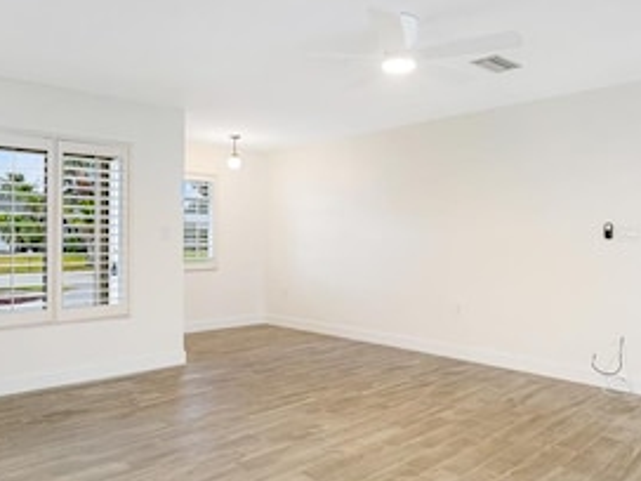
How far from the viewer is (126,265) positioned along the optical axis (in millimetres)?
5436

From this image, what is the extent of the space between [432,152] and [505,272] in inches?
64.8

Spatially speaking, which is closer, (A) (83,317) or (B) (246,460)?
(B) (246,460)

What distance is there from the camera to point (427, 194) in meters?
6.35

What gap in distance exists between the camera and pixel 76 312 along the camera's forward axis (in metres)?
5.16

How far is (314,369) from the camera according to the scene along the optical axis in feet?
18.6

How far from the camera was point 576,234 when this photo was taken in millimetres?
4997

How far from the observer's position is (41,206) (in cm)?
500

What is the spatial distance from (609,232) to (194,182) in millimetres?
5468

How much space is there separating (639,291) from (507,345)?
1433 mm

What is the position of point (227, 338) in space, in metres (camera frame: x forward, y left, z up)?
(7.41, 1.22, -1.30)

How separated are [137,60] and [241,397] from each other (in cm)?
284

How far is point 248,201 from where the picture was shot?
8.46m

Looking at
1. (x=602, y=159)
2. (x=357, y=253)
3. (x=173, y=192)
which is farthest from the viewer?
(x=357, y=253)

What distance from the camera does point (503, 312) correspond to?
18.4ft

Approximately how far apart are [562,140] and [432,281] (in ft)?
7.05

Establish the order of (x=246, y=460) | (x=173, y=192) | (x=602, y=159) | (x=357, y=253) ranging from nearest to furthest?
(x=246, y=460) → (x=602, y=159) → (x=173, y=192) → (x=357, y=253)

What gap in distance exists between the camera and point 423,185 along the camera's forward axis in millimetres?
6395

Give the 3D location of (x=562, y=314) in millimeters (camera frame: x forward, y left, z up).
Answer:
(5121, -2331, -705)

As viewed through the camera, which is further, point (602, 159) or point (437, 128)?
point (437, 128)

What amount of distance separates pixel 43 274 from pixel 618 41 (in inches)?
197

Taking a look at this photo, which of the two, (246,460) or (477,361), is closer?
(246,460)

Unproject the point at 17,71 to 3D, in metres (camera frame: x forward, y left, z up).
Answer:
(4.57, 2.47, 1.39)
